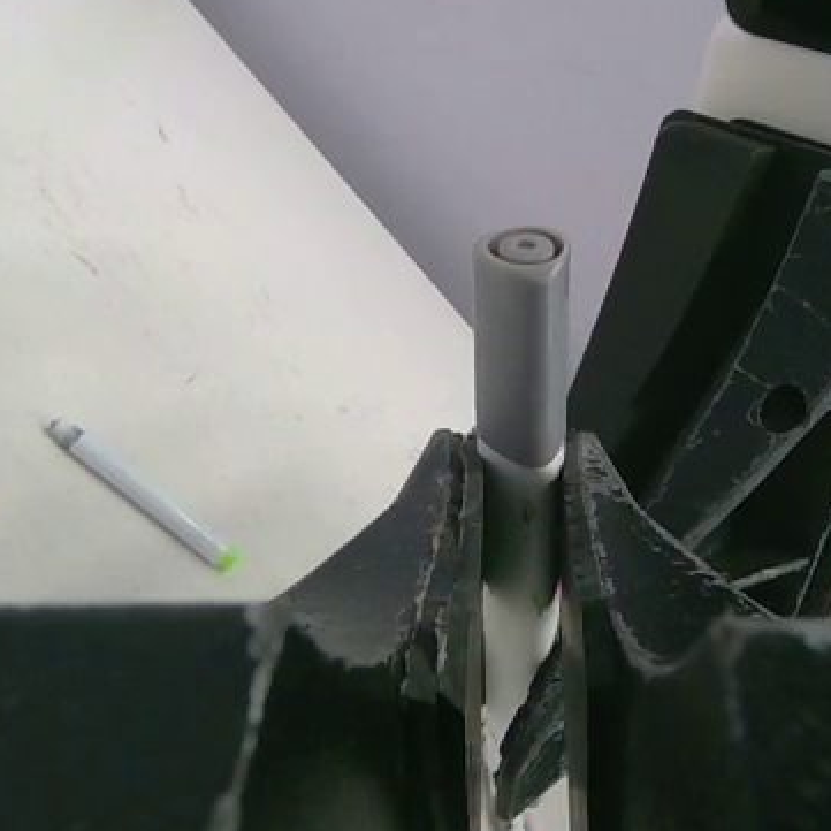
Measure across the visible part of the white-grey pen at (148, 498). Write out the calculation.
Actual span ≈ 8.2 cm
Endpoints: (53, 422), (233, 566)
Span in the image = √((233 − 53)² + (566 − 422)²) = 231 px
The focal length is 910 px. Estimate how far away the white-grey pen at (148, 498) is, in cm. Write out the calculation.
Depth = focal length × actual span / span in the image = 910 × 8.2 / 231 = 32.3 cm
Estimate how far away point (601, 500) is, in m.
0.11
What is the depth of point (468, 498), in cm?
11.1
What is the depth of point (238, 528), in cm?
35.9
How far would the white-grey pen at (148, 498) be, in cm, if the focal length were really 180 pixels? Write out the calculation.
Depth = focal length × actual span / span in the image = 180 × 8.2 / 231 = 6.4 cm
